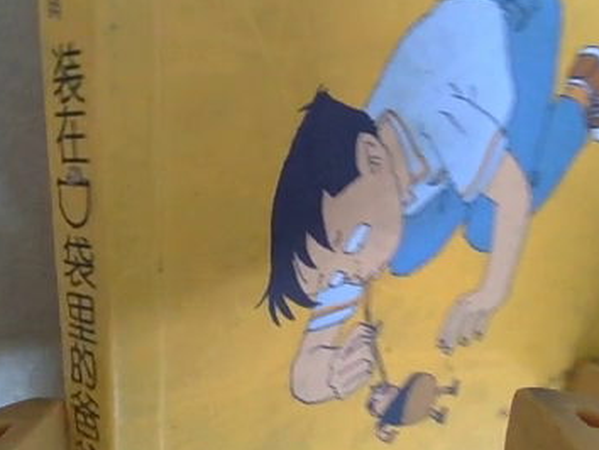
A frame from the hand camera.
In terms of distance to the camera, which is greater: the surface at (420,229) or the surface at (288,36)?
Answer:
the surface at (420,229)
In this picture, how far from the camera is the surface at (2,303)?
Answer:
10.0 centimeters
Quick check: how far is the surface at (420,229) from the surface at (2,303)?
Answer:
7.2 centimeters
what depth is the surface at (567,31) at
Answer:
12.9 centimeters
